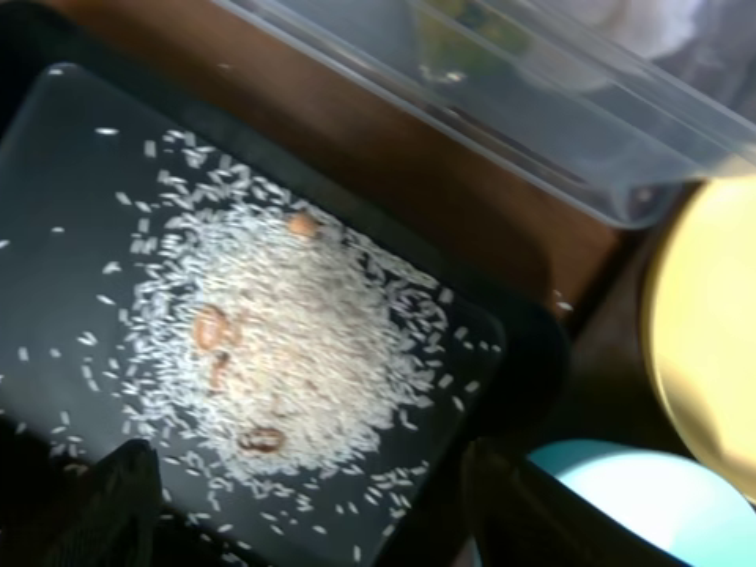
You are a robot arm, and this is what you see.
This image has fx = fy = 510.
the yellow plate at (725, 301) approach depth from fingertips (cm): 14.4
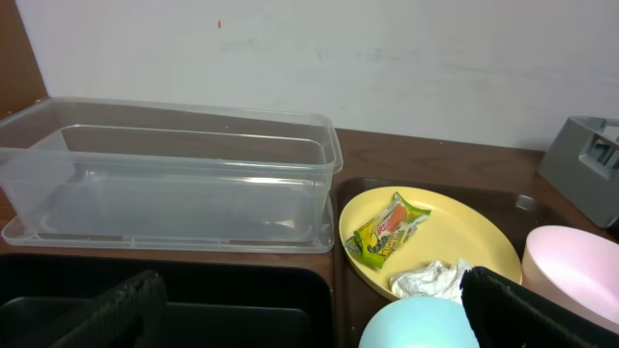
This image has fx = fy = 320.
the brown serving tray at (515, 212) approach depth from fingertips (cm): 28.9
